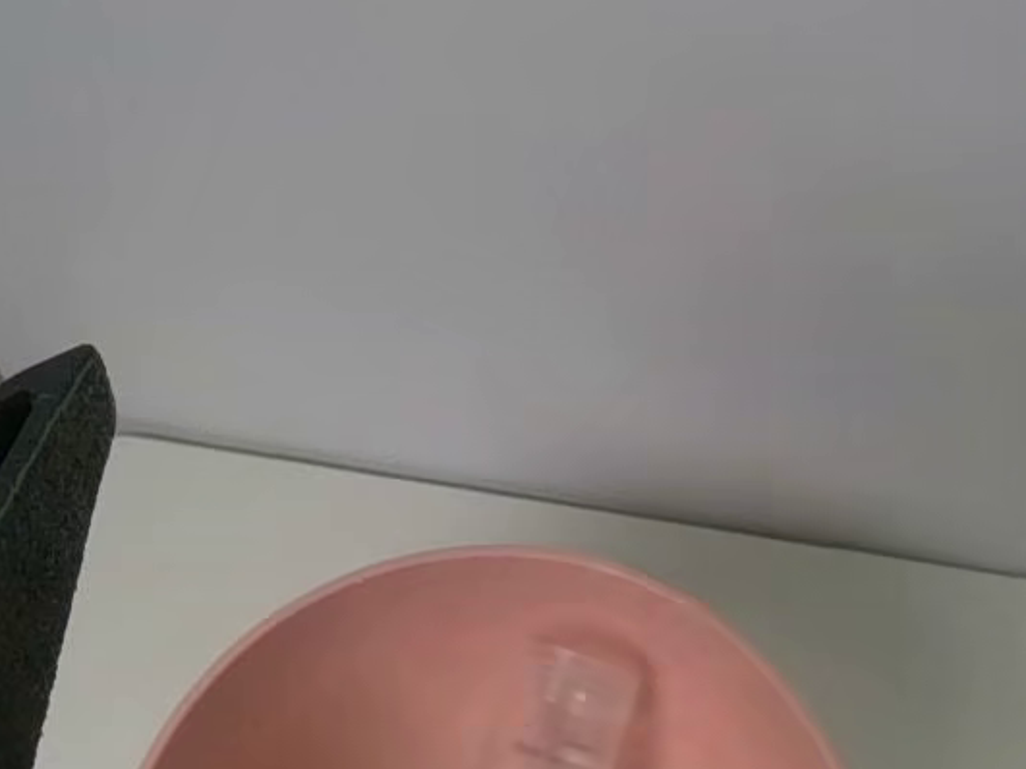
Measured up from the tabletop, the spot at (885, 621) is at 0.0 centimetres.
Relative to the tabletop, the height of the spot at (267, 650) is 7.3 centimetres.
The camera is 32.4 centimetres above the tabletop.
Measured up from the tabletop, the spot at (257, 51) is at 15.4 centimetres.
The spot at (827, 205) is 12.9 centimetres above the tabletop.
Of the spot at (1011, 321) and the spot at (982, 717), the spot at (982, 717) is lower.
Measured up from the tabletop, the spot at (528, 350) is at 6.8 centimetres.
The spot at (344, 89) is 14.6 centimetres above the tabletop.
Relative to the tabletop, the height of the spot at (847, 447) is 4.6 centimetres.
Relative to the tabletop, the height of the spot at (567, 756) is 4.3 centimetres.
